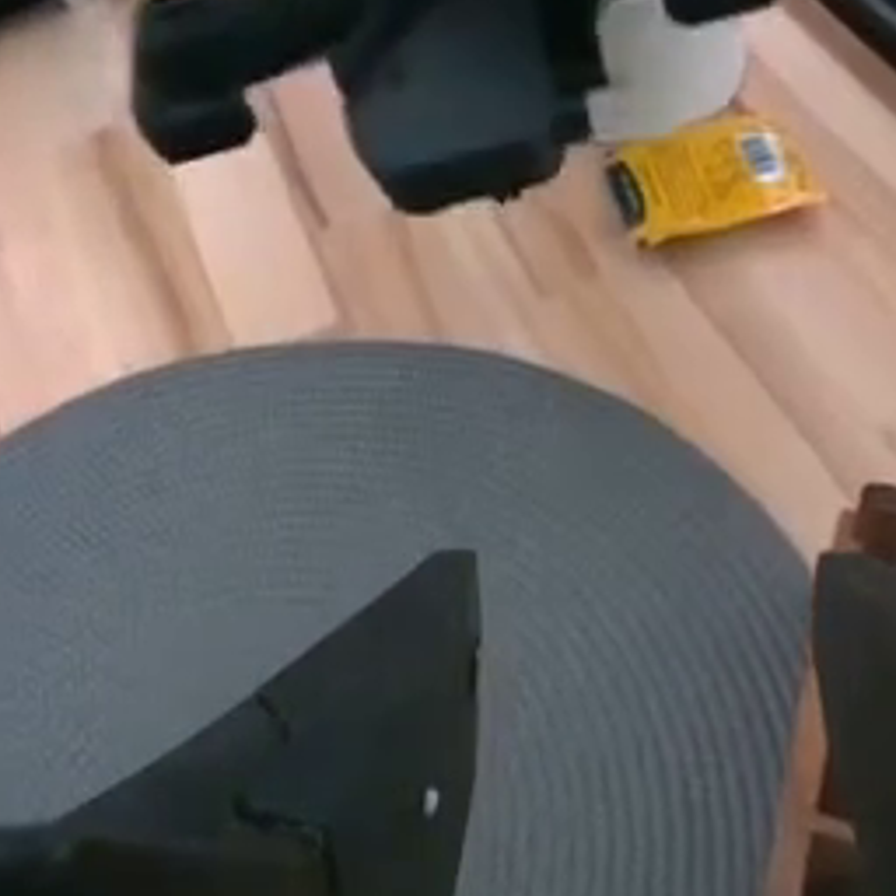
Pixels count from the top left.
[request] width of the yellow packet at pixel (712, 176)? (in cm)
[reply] ~6.9 centimeters
